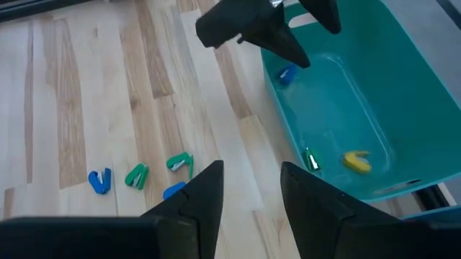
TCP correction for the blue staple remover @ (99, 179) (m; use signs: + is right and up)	(-0.22, -0.15)
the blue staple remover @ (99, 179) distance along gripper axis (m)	0.22
